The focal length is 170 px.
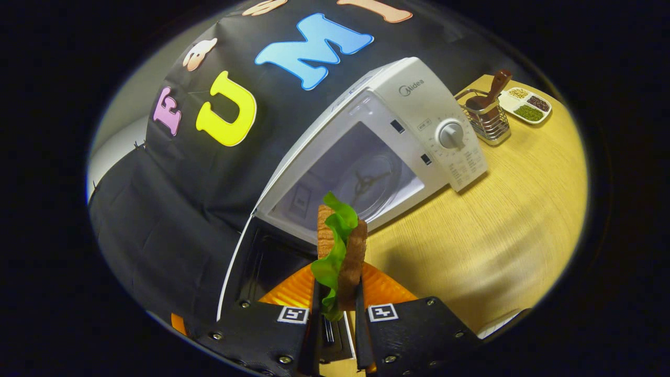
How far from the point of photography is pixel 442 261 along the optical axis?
0.637 ft

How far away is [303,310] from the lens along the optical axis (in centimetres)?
6.3

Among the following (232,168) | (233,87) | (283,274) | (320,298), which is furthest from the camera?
(232,168)

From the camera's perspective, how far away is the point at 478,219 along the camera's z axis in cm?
18.3

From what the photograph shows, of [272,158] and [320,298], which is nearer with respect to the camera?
[320,298]

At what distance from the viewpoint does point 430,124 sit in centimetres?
15.8

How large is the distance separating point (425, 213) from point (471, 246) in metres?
0.116

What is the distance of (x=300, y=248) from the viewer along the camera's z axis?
0.300 meters

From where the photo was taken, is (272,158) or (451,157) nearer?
(451,157)

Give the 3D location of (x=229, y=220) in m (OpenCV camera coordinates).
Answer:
(-0.668, 0.196, 0.881)

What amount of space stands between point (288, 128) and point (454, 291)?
26.06 inches

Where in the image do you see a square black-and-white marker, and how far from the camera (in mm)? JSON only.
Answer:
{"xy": [382, 312], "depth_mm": 59}

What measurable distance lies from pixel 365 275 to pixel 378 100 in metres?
0.183

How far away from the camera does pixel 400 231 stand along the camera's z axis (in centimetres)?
29.5

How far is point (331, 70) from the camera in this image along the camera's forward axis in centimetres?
40.2

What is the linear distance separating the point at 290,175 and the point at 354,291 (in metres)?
0.190

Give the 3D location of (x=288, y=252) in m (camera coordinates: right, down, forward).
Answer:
(-0.086, 0.122, 0.275)

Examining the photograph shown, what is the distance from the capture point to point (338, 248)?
0.109m
